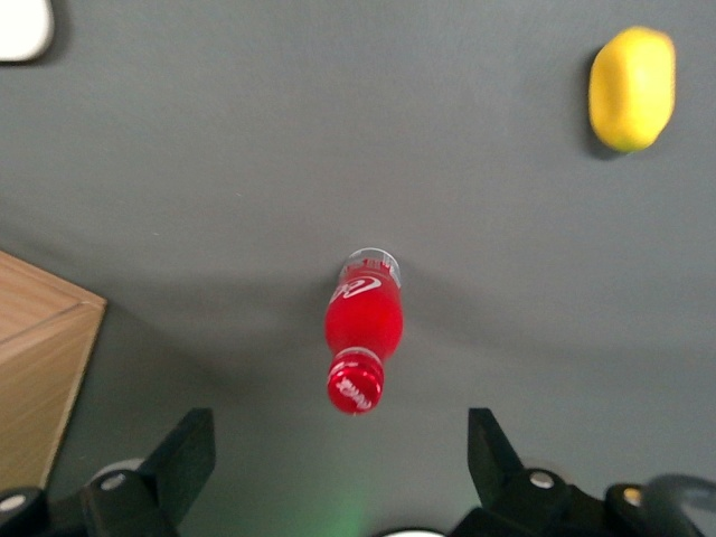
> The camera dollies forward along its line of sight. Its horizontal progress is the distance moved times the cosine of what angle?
Approximately 73°
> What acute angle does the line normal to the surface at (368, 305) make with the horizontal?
Approximately 19°
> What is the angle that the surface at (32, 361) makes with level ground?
Approximately 90°
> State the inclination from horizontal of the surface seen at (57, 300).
Approximately 90°
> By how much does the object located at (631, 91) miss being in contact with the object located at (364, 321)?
Approximately 18cm
